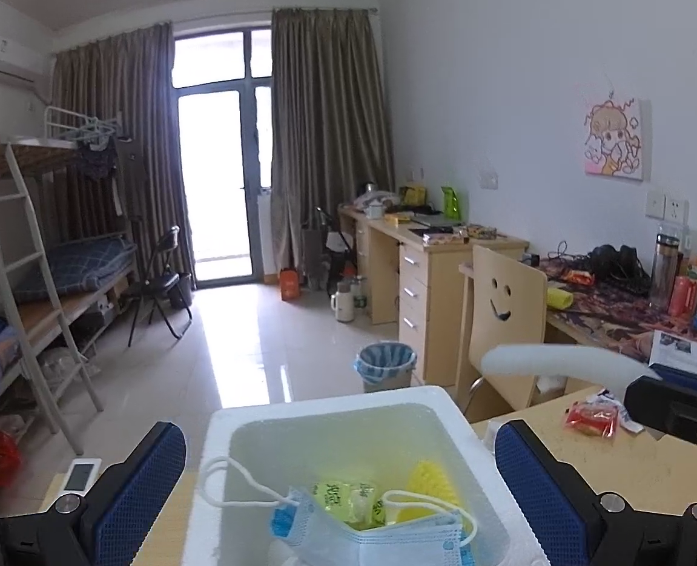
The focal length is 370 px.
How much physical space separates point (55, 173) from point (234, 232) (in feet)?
6.697

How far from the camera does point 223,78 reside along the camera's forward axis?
3.121 metres

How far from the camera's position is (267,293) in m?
3.345

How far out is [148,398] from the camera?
5.689 ft

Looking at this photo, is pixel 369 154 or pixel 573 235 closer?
pixel 573 235

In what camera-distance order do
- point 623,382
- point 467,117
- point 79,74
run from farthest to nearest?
point 79,74
point 467,117
point 623,382

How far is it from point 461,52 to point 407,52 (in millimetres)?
945

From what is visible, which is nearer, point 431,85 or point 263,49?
point 431,85

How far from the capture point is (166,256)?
9.061ft

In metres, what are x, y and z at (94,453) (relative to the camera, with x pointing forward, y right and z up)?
(1.271, -1.154, -0.747)

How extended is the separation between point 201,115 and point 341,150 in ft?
4.654

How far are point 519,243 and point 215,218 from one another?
9.252 ft

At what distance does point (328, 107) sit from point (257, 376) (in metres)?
2.532

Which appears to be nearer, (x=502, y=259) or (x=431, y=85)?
(x=502, y=259)

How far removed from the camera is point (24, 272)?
7.275 feet

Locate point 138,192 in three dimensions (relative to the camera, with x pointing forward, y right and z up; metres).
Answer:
(2.946, -1.897, 0.865)

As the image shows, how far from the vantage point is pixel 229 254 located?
3.605 m

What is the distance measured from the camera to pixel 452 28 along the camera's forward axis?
1.999 m

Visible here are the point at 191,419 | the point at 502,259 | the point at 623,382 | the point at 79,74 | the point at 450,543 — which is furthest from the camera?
the point at 79,74

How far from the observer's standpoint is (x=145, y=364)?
209.6 centimetres

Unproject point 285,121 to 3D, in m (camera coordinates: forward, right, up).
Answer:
(3.195, -0.570, 1.506)

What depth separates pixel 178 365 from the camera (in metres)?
2.091

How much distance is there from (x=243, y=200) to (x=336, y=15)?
2.129 meters
